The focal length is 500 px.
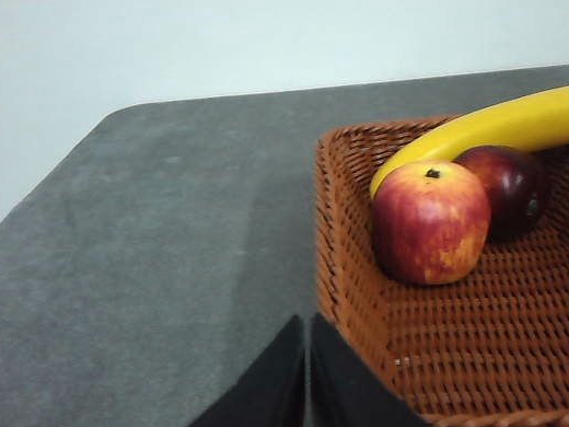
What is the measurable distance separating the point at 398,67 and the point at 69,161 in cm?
44.0

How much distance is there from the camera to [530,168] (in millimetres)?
312

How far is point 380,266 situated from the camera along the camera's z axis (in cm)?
31.4

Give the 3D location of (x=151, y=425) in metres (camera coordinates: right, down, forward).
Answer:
(-0.067, 0.108, 0.258)

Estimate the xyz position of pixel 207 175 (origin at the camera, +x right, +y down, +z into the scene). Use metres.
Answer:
(-0.077, -0.038, 0.503)

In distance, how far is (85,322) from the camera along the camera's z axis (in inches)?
13.09

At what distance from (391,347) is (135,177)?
0.346 metres

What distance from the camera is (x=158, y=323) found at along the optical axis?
1.059 ft

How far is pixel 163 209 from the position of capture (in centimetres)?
45.3

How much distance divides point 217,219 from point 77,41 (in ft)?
1.356

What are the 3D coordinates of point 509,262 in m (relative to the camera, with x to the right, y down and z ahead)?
(0.147, 0.032, 0.320)

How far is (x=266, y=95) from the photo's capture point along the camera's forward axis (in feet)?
2.360

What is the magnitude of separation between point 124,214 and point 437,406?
1.048 feet

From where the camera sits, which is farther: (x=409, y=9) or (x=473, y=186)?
(x=409, y=9)

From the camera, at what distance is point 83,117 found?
28.89 inches

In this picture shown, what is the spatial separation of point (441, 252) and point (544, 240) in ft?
0.349

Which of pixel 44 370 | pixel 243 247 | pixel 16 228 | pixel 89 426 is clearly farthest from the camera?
pixel 16 228

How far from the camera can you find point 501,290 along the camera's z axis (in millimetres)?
299

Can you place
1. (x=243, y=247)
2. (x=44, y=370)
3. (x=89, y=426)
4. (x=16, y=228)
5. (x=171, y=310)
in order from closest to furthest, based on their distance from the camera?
1. (x=89, y=426)
2. (x=44, y=370)
3. (x=171, y=310)
4. (x=243, y=247)
5. (x=16, y=228)

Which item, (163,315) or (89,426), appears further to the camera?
(163,315)

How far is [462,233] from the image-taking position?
27.4 centimetres

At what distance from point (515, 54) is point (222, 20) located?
1.314ft

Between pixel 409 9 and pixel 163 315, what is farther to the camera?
pixel 409 9
